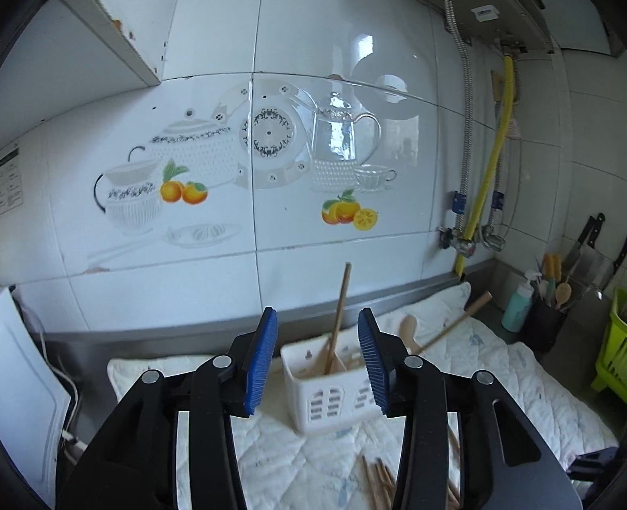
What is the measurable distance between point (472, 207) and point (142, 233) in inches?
24.99

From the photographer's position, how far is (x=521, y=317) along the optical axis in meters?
0.436

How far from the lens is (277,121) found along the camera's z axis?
28.9cm

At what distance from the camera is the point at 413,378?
70 mm

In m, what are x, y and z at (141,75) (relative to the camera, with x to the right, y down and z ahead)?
(-0.190, -0.195, 0.164)

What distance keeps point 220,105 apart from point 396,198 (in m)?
0.311

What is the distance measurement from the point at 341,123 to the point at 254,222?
0.188 metres

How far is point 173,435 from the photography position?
0.052 metres

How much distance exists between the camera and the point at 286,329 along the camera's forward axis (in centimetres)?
38.9

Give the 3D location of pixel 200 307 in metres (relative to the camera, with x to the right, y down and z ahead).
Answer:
(-0.174, 0.080, 0.346)

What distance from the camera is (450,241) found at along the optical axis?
0.457m

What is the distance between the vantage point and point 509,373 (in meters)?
0.331

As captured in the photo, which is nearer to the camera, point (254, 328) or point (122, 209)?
point (122, 209)

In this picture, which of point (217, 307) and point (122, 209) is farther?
point (217, 307)

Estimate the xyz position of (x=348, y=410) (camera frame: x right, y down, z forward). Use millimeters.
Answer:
(45, 206, 280)

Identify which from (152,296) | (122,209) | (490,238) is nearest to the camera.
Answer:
(122,209)

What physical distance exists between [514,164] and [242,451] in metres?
0.858

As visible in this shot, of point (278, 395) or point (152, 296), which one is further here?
point (278, 395)

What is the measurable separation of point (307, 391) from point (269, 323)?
0.592ft

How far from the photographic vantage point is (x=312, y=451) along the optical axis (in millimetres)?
261

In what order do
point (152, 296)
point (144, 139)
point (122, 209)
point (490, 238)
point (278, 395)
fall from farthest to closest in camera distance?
point (490, 238), point (278, 395), point (152, 296), point (122, 209), point (144, 139)

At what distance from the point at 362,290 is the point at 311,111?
31.2 centimetres

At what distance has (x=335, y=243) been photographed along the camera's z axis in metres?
0.388
